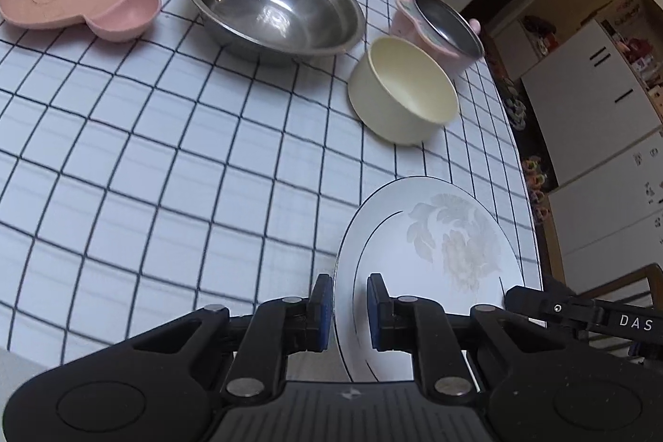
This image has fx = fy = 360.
left or right: which way does the steel bowl at 265,3 go to reach the white floral plate at 434,244? Answer: Right.
To get the cream bowl at 415,92 over to the steel bowl at 265,3, would it have to go right or left in the image? Answer: Left.
Which direction on screen, down or up, brings the cream bowl at 415,92 to the steel bowl at 265,3? Answer: Up.
Would the robot find the cream bowl at 415,92 narrow enough for its fingers, which open to 0.19 m? Answer: Yep.
From what you can see on screen, is the cream bowl at 415,92 up or down from the white floral plate at 434,244? Answer: Up.
Looking at the cream bowl at 415,92, would the white floral plate at 434,244 have to come closer to the camera or go farther from it to end up there? Answer: Farther.
Does the steel bowl at 265,3 have to move farther from or closer to the camera to get to the white floral plate at 434,244? Answer: Closer.
